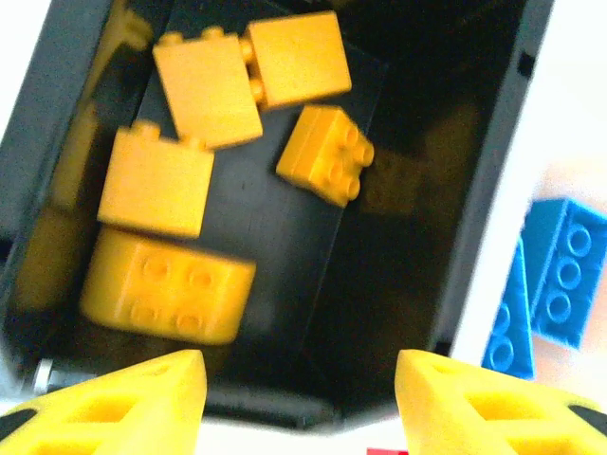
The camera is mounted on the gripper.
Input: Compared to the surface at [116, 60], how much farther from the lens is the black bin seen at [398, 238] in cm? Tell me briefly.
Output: Roughly 3.4 cm.
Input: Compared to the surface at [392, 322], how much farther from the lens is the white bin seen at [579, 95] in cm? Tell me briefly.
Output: Roughly 7.0 cm.
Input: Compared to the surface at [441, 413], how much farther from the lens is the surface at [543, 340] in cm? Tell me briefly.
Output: Roughly 11.6 cm.
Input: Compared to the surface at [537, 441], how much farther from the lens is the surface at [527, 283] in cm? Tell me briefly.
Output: Roughly 10.9 cm.
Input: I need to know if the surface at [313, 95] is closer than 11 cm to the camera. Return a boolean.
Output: False
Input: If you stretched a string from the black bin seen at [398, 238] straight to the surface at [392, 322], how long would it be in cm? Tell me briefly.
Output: About 2.9 cm.
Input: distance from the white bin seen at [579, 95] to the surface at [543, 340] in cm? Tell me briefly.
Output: They're about 12.9 cm apart.
